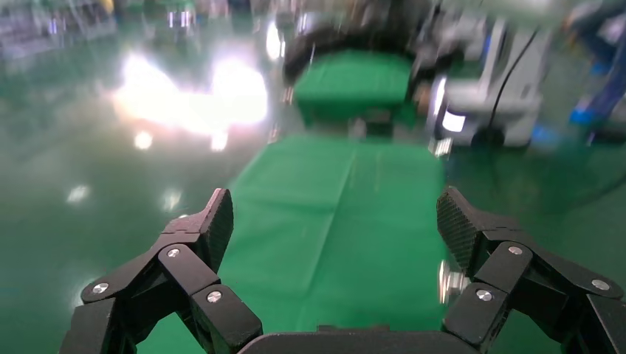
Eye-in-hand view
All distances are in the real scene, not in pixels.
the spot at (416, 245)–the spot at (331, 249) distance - 16.9 cm.
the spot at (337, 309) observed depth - 54.2 cm.
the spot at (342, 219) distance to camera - 68.2 cm.
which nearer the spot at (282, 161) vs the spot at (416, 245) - The spot at (416, 245).
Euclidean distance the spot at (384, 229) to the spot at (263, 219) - 25.6 cm.
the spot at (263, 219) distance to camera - 68.5 cm.
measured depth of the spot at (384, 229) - 66.1 cm.
